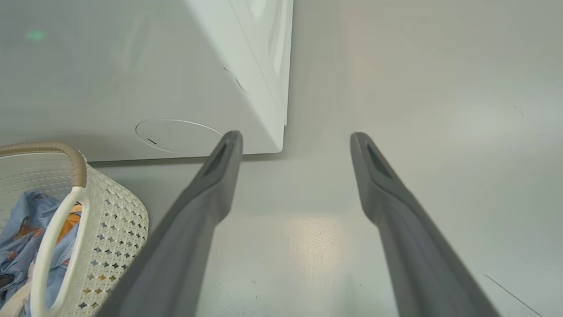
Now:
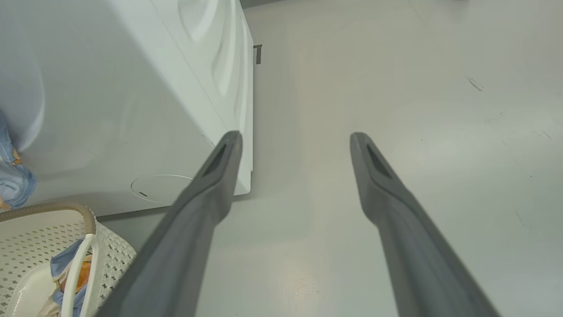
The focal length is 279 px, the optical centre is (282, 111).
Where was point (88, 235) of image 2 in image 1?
[74, 189]
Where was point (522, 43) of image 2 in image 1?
out of view
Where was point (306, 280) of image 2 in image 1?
[344, 268]
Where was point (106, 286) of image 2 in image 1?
[98, 249]
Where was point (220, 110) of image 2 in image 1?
[250, 41]
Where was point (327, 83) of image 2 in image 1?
[386, 24]
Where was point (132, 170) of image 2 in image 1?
[133, 111]
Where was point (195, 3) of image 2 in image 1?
out of view
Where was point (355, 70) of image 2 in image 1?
[425, 10]
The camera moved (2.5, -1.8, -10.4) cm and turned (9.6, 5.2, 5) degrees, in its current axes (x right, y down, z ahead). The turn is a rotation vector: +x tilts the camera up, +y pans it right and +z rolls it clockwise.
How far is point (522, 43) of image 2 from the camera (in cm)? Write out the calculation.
Match in image 1: out of view, so can't triangulate
Depth by eye ~ 57.9 cm
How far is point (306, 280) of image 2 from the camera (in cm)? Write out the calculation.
Match in image 1: (344, 268)
Lens distortion: small
Corrected for the turn = (344, 268) rotated by (-9.6, -5.2, -5) degrees = (340, 327)
Shift in y = 327 - 280 = 47 px
Pixels from centre = 327 - 111 = 216 px
Depth = (focal length * move down - pixels from centre * move ahead) / shift = (279 * (-1.8) - 216 * (-10.4)) / 47 = (-502.2 - (-2246.4)) / 47 = 1744.2 / 47 = 37.1 cm
